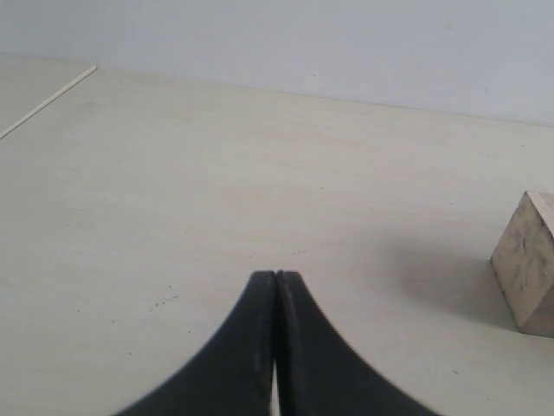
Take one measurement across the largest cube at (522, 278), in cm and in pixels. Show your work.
True size ~ 10.2 cm
Endpoints: (522, 196), (522, 332)
Apparent size = 332 - 196 = 136 px
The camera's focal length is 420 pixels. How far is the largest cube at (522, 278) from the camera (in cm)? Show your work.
Distance from the camera = focal length * true size / apparent size = 420 * 10.2 / 136 = 31.5 cm
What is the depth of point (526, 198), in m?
0.330
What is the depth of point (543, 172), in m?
0.520
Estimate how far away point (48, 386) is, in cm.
26.9
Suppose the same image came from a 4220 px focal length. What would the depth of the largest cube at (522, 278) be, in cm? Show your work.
Distance from the camera = focal length * true size / apparent size = 4220 * 10.2 / 136 = 316.5 cm
